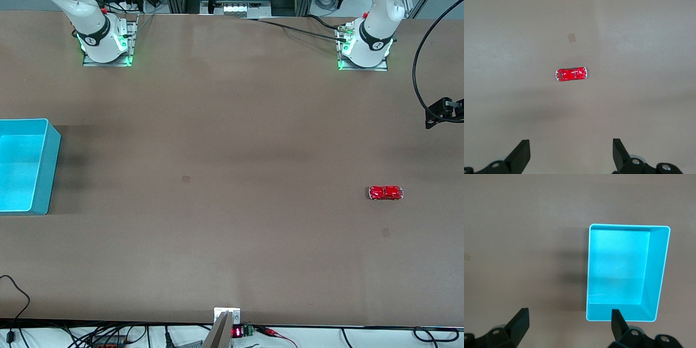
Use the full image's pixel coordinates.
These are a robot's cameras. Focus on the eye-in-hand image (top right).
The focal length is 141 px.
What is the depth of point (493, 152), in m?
0.606
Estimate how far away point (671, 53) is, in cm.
52.0
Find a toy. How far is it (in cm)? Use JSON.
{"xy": [571, 74], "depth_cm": 52.0}
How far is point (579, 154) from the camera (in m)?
0.604
